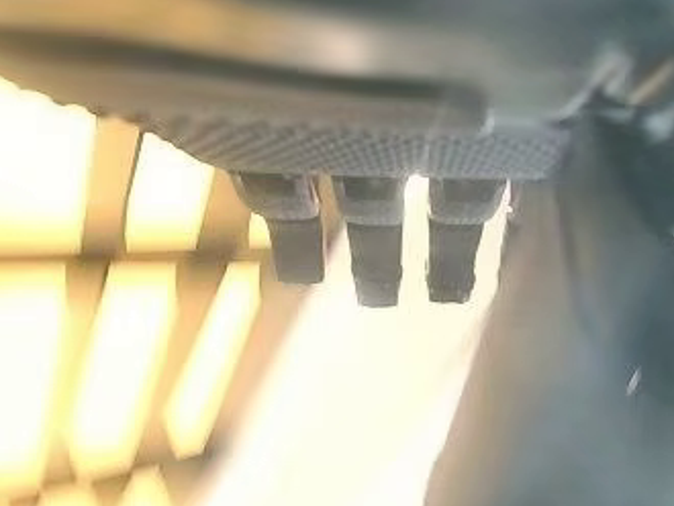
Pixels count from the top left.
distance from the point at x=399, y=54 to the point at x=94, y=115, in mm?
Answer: 35 millimetres.
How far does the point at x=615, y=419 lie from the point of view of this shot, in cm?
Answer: 6.0 centimetres.
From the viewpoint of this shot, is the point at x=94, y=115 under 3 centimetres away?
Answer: No.
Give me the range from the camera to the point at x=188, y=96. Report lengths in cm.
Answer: 5.9 centimetres.
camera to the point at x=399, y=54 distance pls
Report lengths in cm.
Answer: 4.9 centimetres.
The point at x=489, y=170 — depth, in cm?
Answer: 6.6 centimetres.
